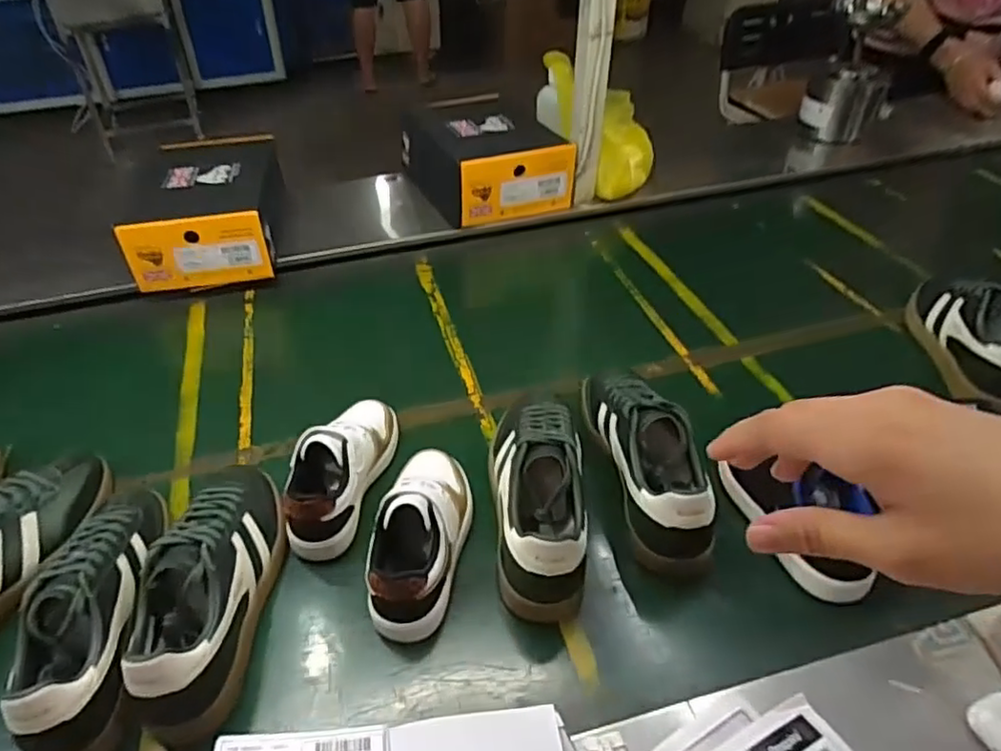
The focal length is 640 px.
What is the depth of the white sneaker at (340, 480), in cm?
65.8
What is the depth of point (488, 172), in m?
1.074
